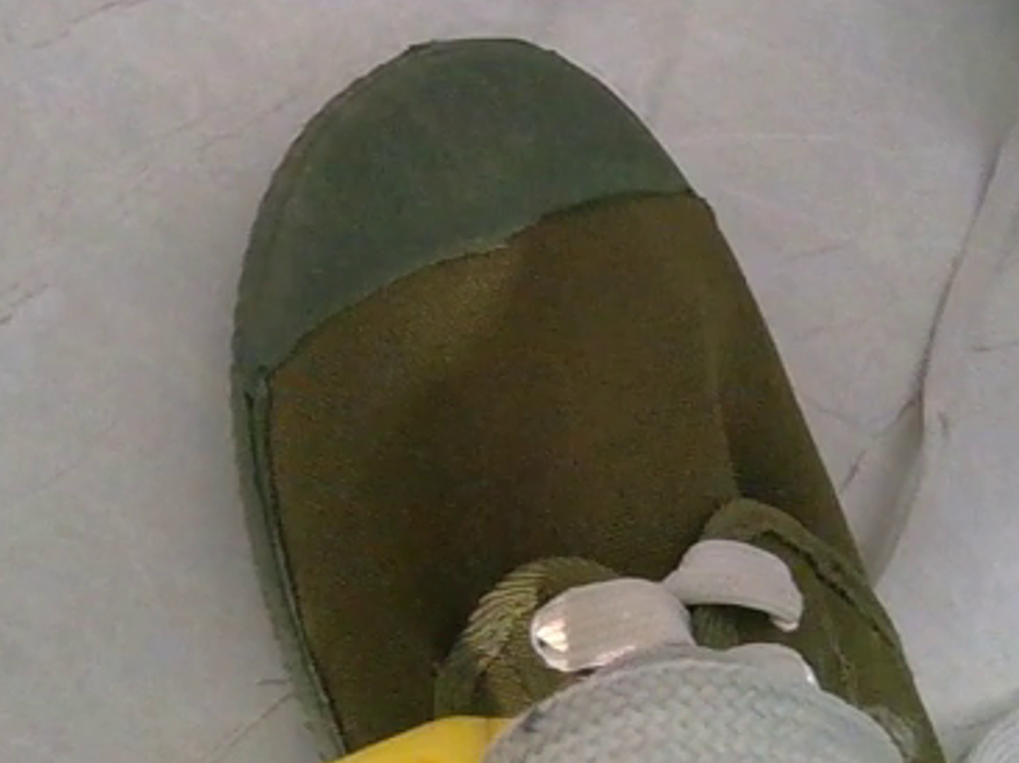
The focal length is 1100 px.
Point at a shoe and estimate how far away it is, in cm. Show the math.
Position in the image: (510, 380)
Endpoints: (297, 683), (815, 448)
Size in the image = √((815 - 297)² + (683 - 448)²) = 569 px
True size ≈ 9.3 cm
Distance from the camera = focal length × true size / size in the image = 1100 × 9.3 / 569 = 18.0 cm
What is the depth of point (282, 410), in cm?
16.5
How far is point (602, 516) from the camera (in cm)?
16.4
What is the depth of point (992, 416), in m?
0.256
